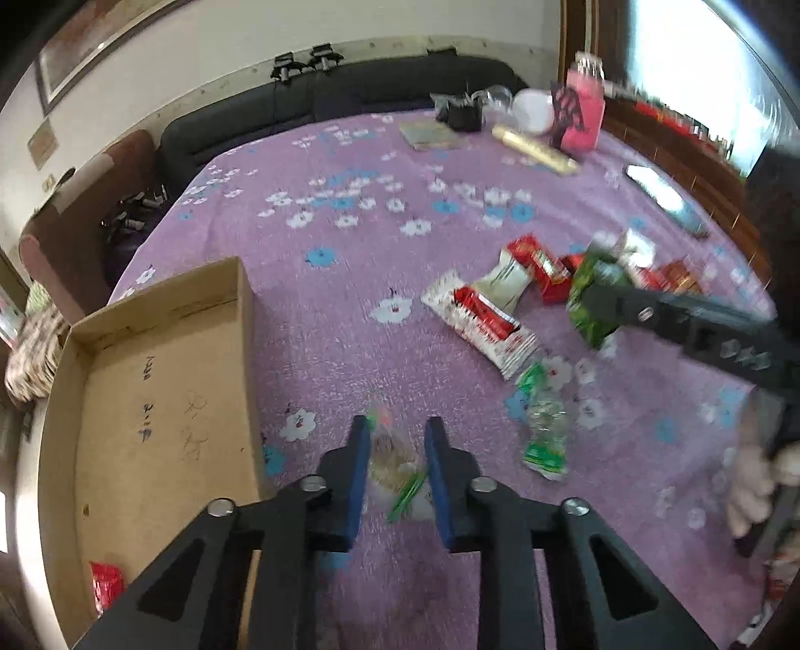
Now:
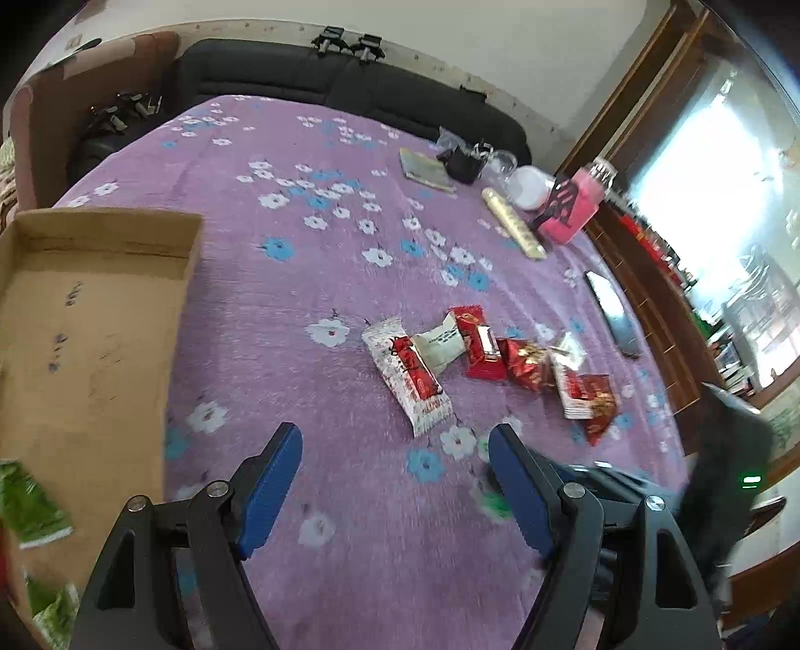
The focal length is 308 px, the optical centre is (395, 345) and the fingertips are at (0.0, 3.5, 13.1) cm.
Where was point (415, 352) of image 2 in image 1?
[479, 297]
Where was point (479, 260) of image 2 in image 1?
[515, 194]
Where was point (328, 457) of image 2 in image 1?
[424, 427]
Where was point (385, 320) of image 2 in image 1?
[440, 278]
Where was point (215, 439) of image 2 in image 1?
[310, 443]
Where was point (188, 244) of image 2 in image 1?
[233, 286]
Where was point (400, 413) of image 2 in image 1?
[485, 362]
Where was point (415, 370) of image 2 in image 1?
[484, 313]
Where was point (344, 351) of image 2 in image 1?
[412, 322]
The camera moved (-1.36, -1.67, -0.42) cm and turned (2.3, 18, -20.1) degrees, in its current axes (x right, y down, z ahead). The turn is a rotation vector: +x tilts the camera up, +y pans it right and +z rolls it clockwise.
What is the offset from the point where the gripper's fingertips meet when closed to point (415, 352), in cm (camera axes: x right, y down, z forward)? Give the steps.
In image 1: (479, 297)
Lens distortion: small
Corrected for the turn = (479, 297) rotated by (-2.3, -18, 20.1) degrees = (391, 325)
Parallax in y = 325 - 352 = -27 px
Pixels from centre = 325 - 345 = -20 px
Depth = (focal length * move down - pixels from centre * move ahead) / parallax = (308 * (-1.67) - (-20) * (-0.42)) / (-27) = (-514.36 - 8.4) / (-27) = -522.76 / (-27) = 19.4 cm
Right of the camera = (x - centre x) * depth / focal length = (415 - 395) * 19.4 / 308 = 1.3 cm
Down from the camera = (y - centre y) * depth / focal length = (352 - 345) * 19.4 / 308 = 0.4 cm
Offset = (right, down, depth) - fingertips = (1.3, 0.4, 19.4) - (0.0, 3.5, 13.1) = (1.3, -3.1, 6.3) cm
Would the fingertips close on that exact spot? no
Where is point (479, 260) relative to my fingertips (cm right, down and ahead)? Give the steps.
In image 1: (515, 194)
Lens distortion: too large to triangulate
Estimated depth: about 32.5 cm
Right of the camera: about 9.3 cm
Down from the camera: about -9.4 cm
Offset = (right, down, depth) - fingertips = (9.3, -9.4, 32.5) - (0.0, 3.5, 13.1) = (9.3, -12.9, 19.4) cm
Would the fingertips close on that exact spot? no
